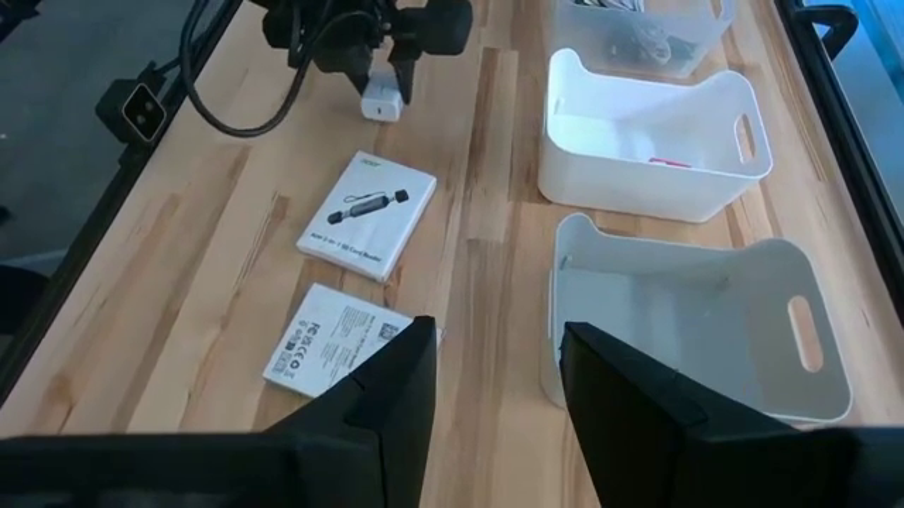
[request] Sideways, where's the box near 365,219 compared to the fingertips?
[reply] Should be 96 millimetres left.
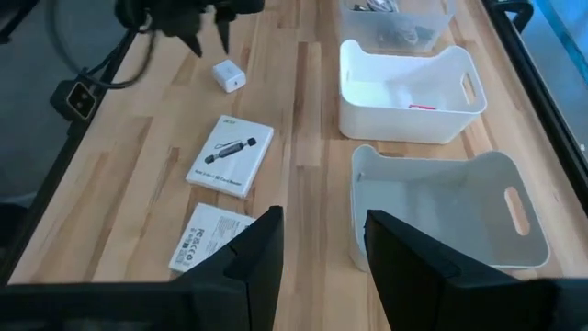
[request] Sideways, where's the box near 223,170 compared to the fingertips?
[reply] Should be 114 millimetres left.
